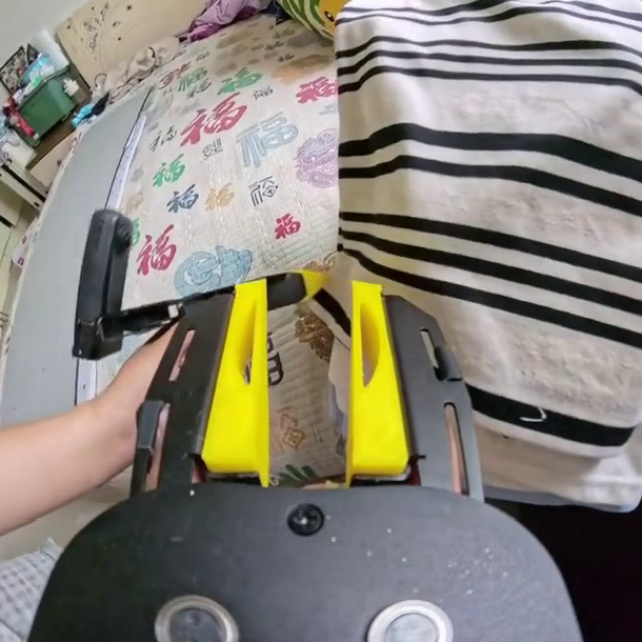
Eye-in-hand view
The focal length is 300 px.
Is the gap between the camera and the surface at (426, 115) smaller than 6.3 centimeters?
No
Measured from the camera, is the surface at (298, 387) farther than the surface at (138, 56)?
No
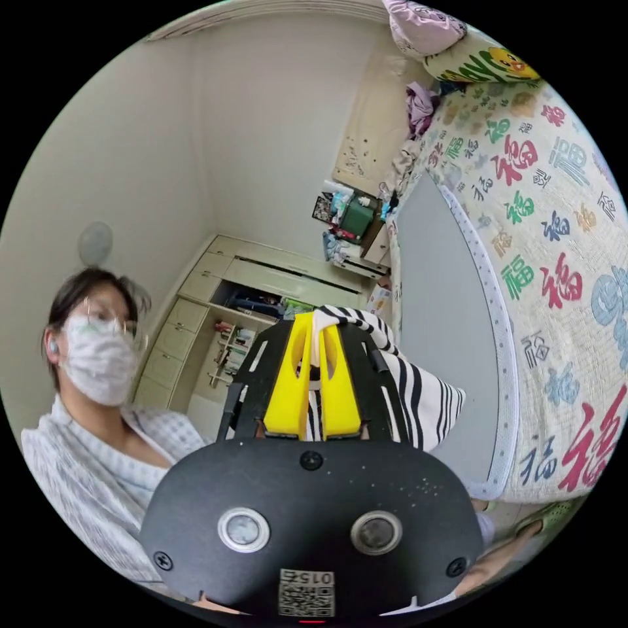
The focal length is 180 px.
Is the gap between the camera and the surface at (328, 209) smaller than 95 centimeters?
No
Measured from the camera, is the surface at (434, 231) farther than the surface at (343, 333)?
Yes
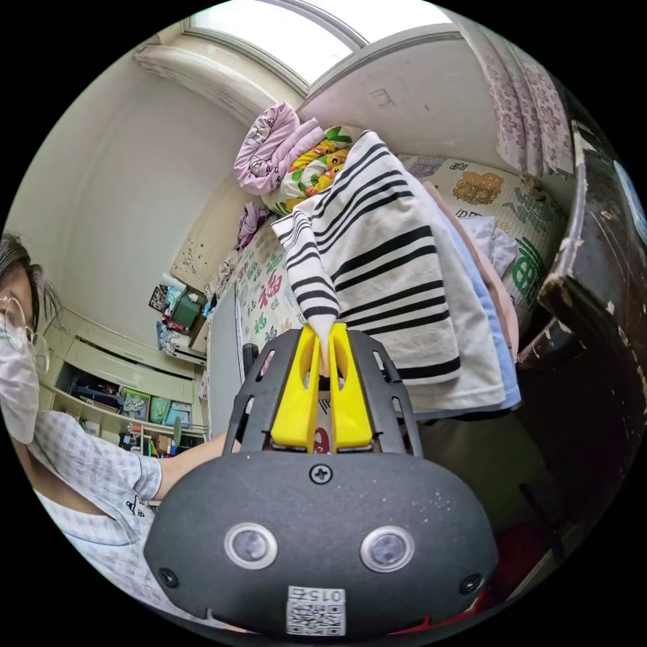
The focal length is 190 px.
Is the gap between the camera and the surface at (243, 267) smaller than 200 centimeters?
Yes
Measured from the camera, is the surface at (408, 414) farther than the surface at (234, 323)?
No
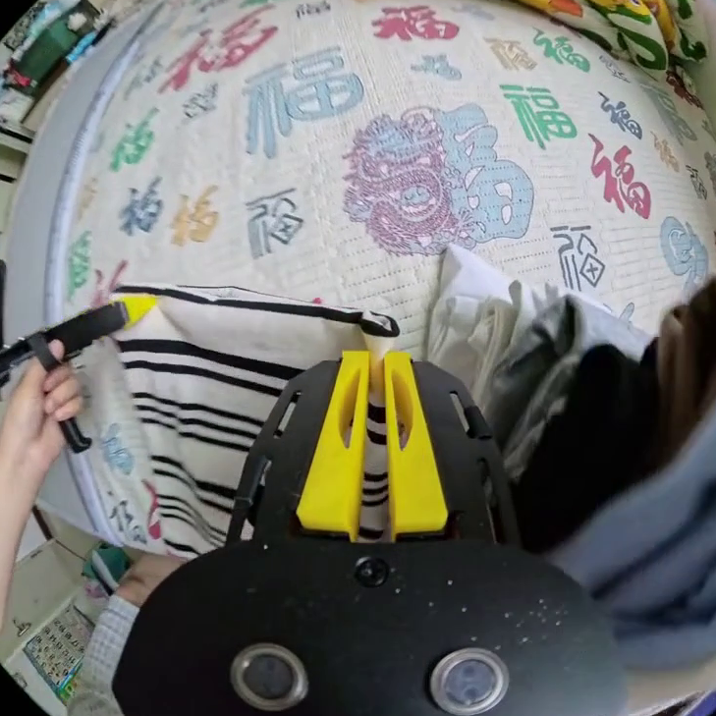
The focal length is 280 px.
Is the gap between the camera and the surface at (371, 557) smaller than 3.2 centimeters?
No
